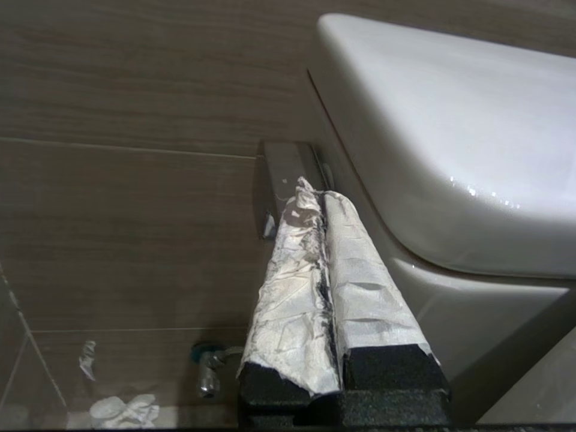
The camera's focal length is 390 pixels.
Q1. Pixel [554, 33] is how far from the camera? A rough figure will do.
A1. The camera sees pixel [554, 33] at a depth of 35 centimetres.

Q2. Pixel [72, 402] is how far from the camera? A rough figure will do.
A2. The camera sees pixel [72, 402] at a depth of 67 centimetres.

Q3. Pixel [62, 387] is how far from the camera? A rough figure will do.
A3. The camera sees pixel [62, 387] at a depth of 64 centimetres.

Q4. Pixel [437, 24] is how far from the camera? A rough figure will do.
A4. The camera sees pixel [437, 24] at a depth of 34 centimetres.

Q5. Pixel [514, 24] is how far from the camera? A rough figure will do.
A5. The camera sees pixel [514, 24] at a depth of 34 centimetres.

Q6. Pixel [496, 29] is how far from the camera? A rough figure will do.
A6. The camera sees pixel [496, 29] at a depth of 34 centimetres.

